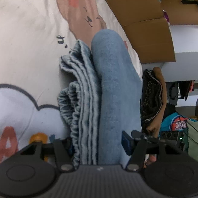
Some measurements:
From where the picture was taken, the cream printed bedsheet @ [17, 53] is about 8.8 cm away.
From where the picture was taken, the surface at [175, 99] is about 91.3 cm away.
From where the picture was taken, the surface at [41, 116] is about 11.0 cm away.
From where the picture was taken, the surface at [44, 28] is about 11.6 cm away.
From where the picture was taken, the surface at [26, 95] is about 9.8 cm away.
